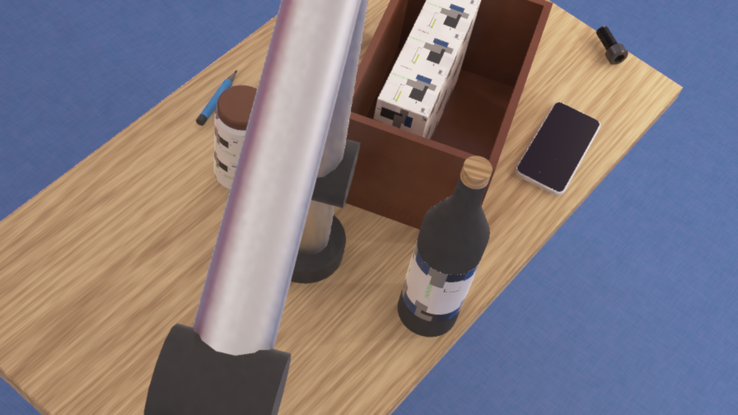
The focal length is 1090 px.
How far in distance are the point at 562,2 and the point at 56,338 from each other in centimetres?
169.0

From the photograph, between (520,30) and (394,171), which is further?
(520,30)

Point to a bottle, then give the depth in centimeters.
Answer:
(446,254), 118.8 centimeters

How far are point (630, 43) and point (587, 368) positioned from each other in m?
0.873

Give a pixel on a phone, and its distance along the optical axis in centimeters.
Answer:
[558,148], 152.5 centimeters

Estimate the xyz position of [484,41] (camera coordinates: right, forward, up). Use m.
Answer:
(0.162, 1.535, 0.233)

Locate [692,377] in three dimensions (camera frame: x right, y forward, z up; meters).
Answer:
(0.613, 2.075, -0.323)

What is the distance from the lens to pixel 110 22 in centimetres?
238.8

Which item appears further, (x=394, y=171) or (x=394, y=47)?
(x=394, y=47)

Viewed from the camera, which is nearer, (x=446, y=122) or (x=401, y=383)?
(x=401, y=383)

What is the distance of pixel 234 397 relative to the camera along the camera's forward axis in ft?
2.416

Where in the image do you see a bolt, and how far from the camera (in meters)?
(611, 46), 1.623 meters

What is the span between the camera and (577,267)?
218.3 cm

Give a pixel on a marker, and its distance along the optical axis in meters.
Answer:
(213, 100), 1.489 meters

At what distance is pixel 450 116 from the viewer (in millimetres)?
1540

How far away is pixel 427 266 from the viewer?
1.223m

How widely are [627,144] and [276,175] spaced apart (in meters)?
0.887

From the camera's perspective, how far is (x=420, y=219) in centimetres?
141.1

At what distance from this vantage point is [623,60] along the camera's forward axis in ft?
5.373

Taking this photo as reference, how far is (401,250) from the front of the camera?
1407mm

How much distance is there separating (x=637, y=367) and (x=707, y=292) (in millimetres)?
246
